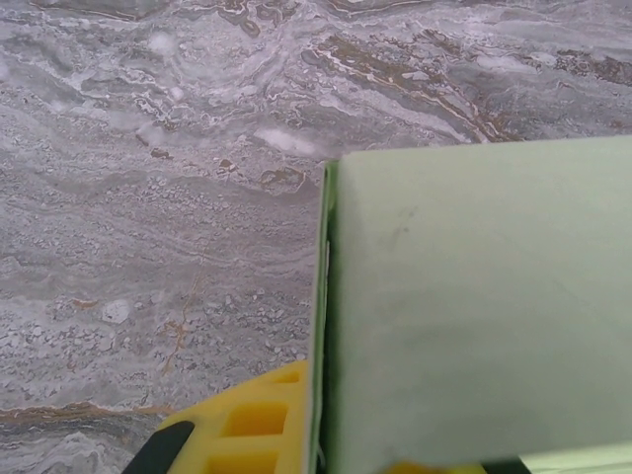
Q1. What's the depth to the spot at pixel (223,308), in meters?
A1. 0.160 metres

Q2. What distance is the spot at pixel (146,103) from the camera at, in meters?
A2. 0.213 metres

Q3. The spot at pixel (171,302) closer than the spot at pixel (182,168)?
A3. yes

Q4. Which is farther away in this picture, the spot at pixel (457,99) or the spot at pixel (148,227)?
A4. the spot at pixel (457,99)

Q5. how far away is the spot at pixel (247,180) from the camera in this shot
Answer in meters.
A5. 0.192 metres

